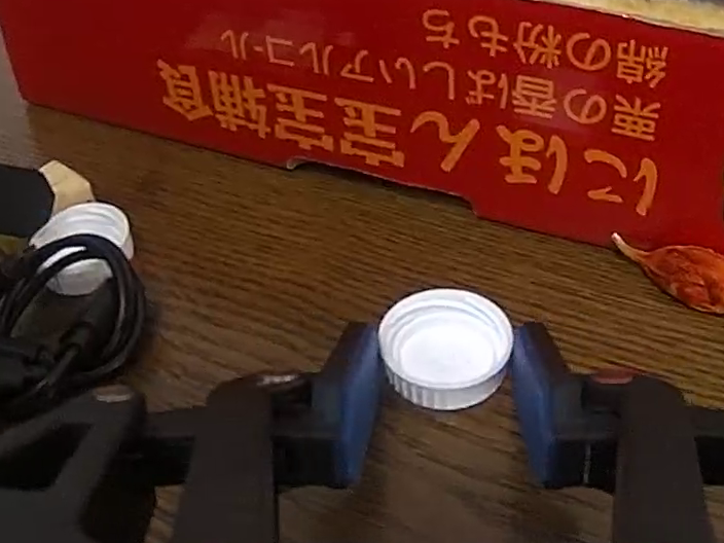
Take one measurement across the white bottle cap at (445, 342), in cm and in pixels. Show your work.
Actual size ≈ 2.6 cm
Opposite edges: (445, 289), (445, 411)
Size in the image = 411 - 289 = 122 px
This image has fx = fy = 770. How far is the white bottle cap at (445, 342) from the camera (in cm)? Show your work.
Distance = focal length · actual size / size in the image = 770 · 2.6 / 122 = 16.4 cm
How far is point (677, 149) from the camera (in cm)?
17.6
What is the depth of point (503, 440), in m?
0.153
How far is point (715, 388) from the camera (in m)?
0.165
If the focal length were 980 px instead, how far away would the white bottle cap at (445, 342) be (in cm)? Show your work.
Distance = focal length · actual size / size in the image = 980 · 2.6 / 122 = 20.9 cm
